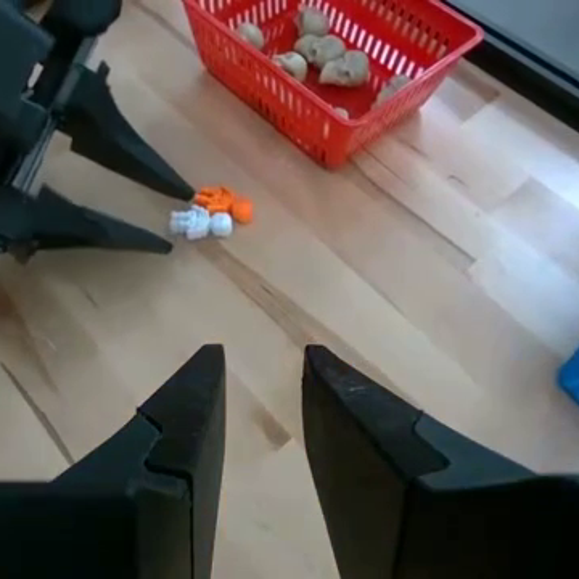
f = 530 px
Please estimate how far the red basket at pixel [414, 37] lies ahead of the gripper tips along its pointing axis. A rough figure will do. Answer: 0.26 metres.
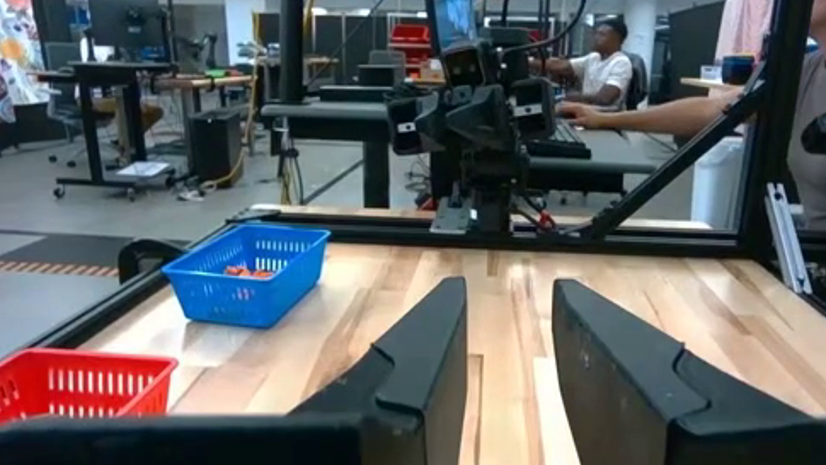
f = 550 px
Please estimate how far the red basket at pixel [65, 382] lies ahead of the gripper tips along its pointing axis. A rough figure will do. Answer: 0.21 metres.
